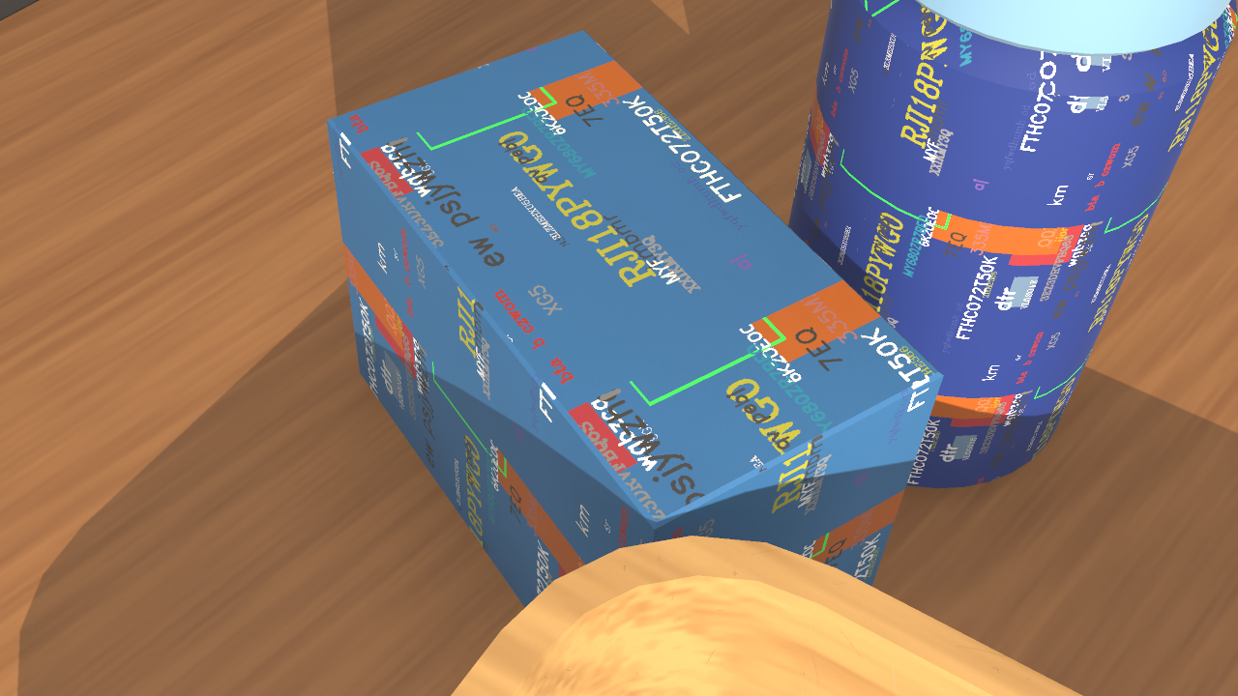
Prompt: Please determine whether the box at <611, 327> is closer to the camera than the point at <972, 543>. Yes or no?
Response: yes

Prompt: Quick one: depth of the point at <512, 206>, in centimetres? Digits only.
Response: 28.1

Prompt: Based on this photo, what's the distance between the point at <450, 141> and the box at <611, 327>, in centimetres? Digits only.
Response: 6.1

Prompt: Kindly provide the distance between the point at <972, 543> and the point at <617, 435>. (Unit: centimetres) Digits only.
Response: 12.6

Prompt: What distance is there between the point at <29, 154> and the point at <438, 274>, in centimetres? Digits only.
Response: 19.4

